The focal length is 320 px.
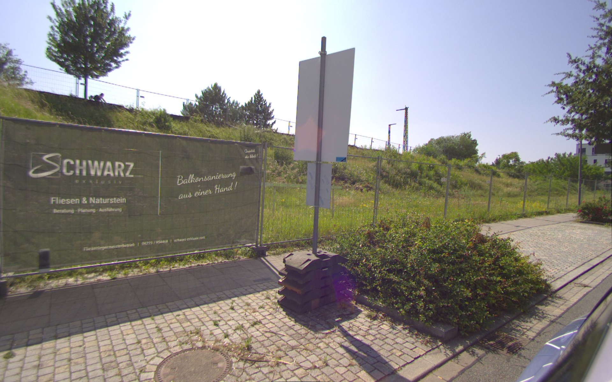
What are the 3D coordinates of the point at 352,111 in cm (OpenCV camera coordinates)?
(54, -79, 341)

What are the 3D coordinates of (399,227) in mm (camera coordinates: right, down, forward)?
(1451, 568, 4683)

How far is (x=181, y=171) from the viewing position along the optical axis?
188 inches

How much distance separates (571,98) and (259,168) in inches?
649

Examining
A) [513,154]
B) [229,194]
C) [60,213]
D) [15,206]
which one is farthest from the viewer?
[513,154]

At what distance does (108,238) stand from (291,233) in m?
3.54

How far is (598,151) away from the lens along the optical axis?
14.9m

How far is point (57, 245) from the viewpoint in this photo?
3998 mm

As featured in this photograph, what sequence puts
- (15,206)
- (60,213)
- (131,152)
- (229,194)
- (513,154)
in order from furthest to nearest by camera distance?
(513,154), (229,194), (131,152), (60,213), (15,206)

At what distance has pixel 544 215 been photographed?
15118mm

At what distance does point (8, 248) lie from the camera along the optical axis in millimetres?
3686

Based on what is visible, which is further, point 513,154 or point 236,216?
point 513,154

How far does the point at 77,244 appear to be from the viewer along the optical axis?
4.07 meters

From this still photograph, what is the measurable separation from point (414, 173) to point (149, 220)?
2741 cm

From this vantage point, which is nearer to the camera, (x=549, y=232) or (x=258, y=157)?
(x=258, y=157)

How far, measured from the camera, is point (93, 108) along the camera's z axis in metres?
20.0

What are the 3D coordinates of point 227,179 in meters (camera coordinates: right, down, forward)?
(-1.25, -0.13, 5.30)

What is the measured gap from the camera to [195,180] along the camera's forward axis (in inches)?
193

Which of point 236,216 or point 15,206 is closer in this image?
point 15,206

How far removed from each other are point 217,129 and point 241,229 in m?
20.8

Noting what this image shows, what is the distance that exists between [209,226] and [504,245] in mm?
6739

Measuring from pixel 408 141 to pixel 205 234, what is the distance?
222 ft

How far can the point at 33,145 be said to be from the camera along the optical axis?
3.72m
